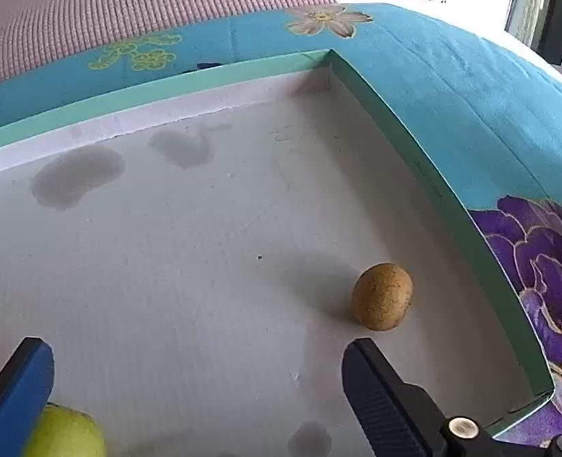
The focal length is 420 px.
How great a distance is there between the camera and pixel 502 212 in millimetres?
205

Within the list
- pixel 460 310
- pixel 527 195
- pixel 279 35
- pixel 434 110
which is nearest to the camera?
pixel 460 310

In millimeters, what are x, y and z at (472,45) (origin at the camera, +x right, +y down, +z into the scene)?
(180, -160, 322)

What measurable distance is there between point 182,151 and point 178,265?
0.259 ft

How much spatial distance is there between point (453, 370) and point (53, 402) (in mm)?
168

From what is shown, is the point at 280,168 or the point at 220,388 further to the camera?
the point at 280,168

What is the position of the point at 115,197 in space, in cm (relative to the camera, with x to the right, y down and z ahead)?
(-9.0, -1.7, 21.3)

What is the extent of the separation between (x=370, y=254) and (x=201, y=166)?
105 mm

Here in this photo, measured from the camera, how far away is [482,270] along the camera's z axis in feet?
0.55

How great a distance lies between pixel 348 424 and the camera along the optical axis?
0.15 meters

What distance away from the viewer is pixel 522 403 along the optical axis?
140 millimetres

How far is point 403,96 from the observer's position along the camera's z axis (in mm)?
270

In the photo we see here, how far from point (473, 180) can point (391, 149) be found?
0.05 m

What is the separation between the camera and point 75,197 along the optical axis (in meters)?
0.21

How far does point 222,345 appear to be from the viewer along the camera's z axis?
0.17 meters

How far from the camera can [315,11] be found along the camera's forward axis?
1.180 ft

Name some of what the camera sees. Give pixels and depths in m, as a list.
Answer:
- white tray (122, 107): 0.233 m
- brown kiwi (383, 297): 0.154 m

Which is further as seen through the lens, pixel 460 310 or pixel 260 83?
pixel 260 83
